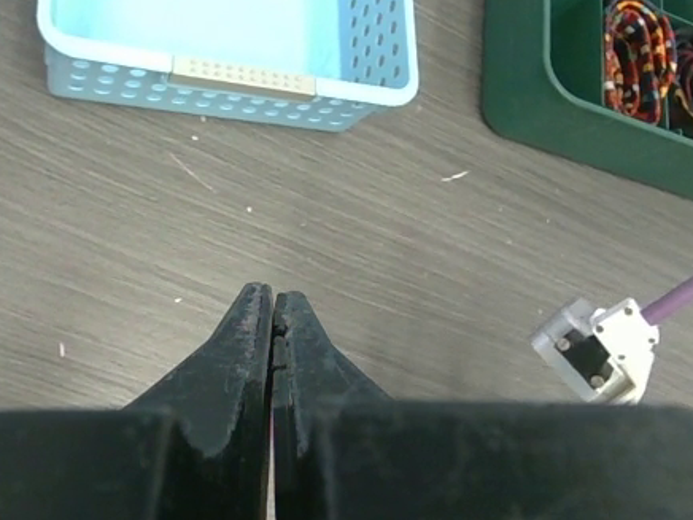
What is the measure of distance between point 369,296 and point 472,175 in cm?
12.7

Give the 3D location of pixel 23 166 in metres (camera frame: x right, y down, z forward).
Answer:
(-0.182, -0.053, 0.369)

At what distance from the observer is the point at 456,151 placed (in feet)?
1.65

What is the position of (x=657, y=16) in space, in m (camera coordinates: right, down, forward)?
(0.225, -0.177, 0.511)

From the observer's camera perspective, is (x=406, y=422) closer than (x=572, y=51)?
Yes

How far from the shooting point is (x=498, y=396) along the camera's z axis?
18.72 inches

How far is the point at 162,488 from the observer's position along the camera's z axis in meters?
0.04

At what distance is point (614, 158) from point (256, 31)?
0.28 meters

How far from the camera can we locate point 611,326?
0.29 meters

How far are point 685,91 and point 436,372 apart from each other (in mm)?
273

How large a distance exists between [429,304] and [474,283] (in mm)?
40

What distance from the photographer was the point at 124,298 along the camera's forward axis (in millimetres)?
380

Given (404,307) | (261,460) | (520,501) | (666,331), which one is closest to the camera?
(520,501)

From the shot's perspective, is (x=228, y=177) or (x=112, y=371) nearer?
(x=112, y=371)

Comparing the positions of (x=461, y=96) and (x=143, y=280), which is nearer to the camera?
(x=143, y=280)

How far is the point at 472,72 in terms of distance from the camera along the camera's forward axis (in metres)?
0.52

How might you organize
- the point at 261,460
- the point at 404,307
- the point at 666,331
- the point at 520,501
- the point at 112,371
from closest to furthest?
the point at 520,501
the point at 261,460
the point at 112,371
the point at 404,307
the point at 666,331

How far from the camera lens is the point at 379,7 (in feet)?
1.41

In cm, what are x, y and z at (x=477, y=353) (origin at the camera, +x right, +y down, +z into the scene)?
(8.7, 6.2, 47.5)

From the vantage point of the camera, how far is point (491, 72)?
0.50 metres

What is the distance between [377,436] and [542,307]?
49.3 centimetres

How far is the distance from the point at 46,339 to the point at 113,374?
0.04 m

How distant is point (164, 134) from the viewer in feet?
1.34
